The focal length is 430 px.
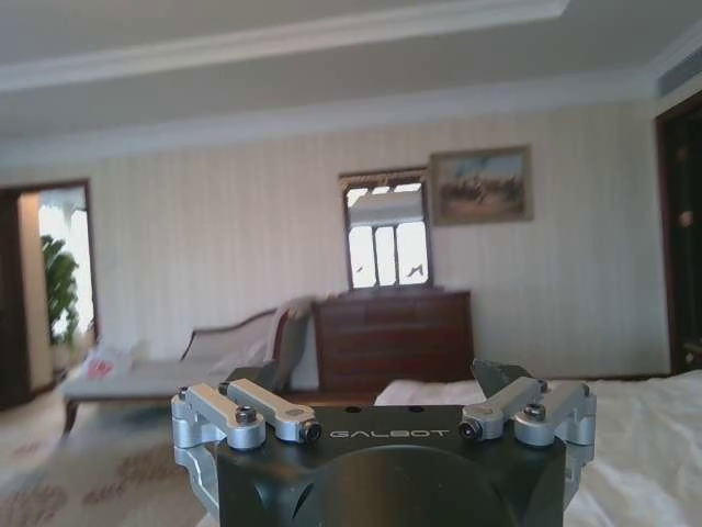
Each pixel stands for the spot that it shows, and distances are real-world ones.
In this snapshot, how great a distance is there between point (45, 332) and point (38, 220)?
1.139m

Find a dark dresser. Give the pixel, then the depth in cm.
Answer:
(394, 340), 318.0 cm

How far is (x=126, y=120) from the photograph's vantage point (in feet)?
11.762

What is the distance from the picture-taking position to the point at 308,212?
3.727 meters

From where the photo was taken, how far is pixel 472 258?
3569 mm

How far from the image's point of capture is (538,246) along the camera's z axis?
3502mm

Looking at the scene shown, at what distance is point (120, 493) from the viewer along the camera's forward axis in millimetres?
2258

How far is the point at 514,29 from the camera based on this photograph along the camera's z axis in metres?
2.679

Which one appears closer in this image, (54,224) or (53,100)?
(53,100)

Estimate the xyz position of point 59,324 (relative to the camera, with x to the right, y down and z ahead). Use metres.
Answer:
(-3.255, 0.615, 4.761)

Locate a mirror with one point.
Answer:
[385,236]

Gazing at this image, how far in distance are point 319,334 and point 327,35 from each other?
202.6cm

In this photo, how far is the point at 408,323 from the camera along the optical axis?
3167 mm

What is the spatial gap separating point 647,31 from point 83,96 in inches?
153.33

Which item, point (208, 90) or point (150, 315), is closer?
point (208, 90)

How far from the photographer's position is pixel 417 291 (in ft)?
10.840

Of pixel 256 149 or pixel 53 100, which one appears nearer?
pixel 53 100

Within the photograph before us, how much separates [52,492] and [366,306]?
214.8 centimetres

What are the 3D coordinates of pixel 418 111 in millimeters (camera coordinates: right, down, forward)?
(548, -1316, 3602)
